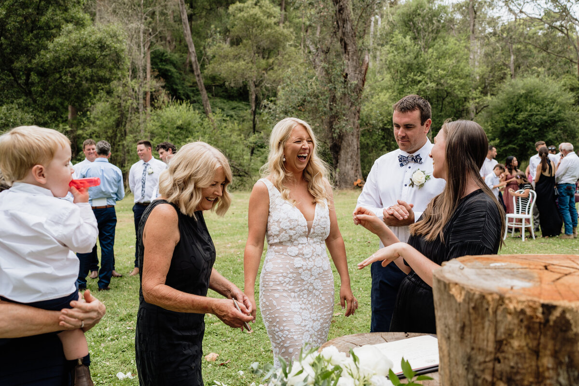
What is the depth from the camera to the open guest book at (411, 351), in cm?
179.7
